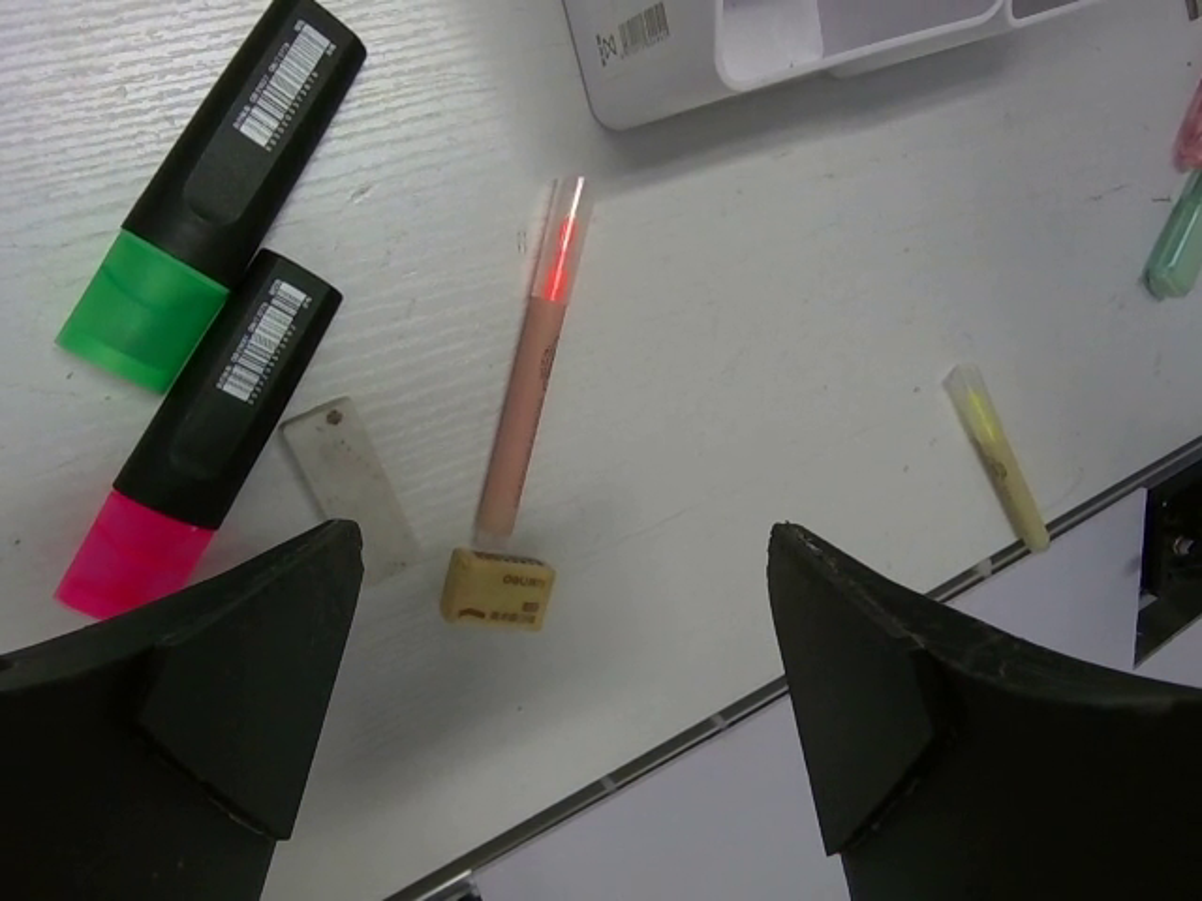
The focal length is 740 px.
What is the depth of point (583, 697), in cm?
27.6
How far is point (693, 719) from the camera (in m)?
0.302
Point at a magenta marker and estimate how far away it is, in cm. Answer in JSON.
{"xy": [177, 487], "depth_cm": 18.6}
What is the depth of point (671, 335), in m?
0.257
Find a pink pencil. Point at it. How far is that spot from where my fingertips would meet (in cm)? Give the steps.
Where the fingertips would meet: at (560, 540), depth ≈ 14.9 cm
Pink pencil: at (570, 201), depth ≈ 22.7 cm
Ahead = object depth − fingertip depth = 22.7 − 14.9 = 7.8 cm
Right of the fingertips ≈ 0.0 cm
Down from the fingertips ≈ -9.6 cm
Straight-line distance = √(ahead² + right² + down²) = √(7.8² + 0.0² + (-9.6)²) = 12.4 cm
